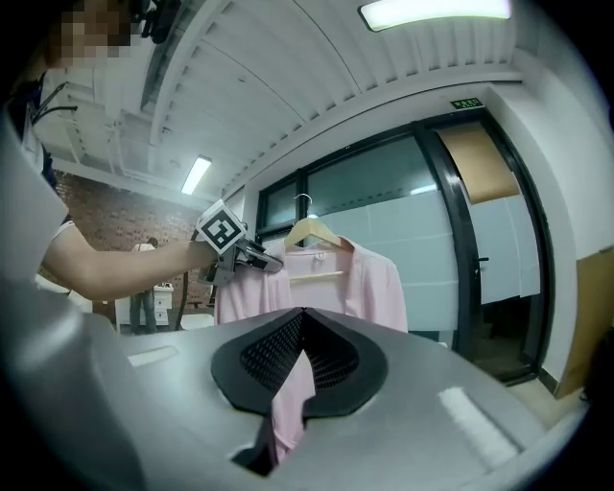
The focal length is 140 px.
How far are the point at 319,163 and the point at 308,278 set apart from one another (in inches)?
75.93

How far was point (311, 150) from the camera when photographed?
5.550 feet

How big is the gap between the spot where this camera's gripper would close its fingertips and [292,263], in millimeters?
253

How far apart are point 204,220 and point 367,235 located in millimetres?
1373

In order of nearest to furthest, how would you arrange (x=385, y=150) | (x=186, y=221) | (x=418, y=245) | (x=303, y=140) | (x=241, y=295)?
(x=241, y=295) < (x=418, y=245) < (x=385, y=150) < (x=303, y=140) < (x=186, y=221)

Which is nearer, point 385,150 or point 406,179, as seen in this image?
point 406,179

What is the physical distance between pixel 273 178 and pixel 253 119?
966 mm

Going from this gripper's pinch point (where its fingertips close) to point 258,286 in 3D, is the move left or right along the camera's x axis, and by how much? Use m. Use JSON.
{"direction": "left", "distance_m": 0.106}

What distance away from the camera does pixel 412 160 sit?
1.192m

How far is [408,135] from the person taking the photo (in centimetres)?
122.8

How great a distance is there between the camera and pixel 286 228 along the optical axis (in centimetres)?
197.8

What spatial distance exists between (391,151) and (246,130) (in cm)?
183.2

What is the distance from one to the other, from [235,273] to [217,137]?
89.37 inches

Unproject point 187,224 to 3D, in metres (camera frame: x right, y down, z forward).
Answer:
(-2.545, -0.357, 2.572)

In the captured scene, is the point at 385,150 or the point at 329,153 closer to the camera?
the point at 385,150

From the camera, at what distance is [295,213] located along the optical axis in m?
1.888

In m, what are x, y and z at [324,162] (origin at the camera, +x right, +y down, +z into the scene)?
(0.241, -1.084, 1.836)

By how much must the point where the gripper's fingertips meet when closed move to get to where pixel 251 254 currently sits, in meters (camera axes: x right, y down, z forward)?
(-0.104, -0.027, 0.175)

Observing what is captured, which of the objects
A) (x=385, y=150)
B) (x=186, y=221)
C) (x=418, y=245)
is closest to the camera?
(x=418, y=245)

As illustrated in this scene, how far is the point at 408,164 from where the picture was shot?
3.982 ft

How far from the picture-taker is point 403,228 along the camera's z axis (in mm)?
1157

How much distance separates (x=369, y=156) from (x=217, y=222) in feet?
6.011

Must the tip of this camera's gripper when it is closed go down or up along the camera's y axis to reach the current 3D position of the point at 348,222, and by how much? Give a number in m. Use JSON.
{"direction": "up", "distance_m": 0.252}

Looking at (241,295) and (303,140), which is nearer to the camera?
(241,295)

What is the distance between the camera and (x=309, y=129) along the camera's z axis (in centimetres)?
150.5

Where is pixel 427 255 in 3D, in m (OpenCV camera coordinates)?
(0.997, 0.116, 1.001)

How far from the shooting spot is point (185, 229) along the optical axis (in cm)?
253.1
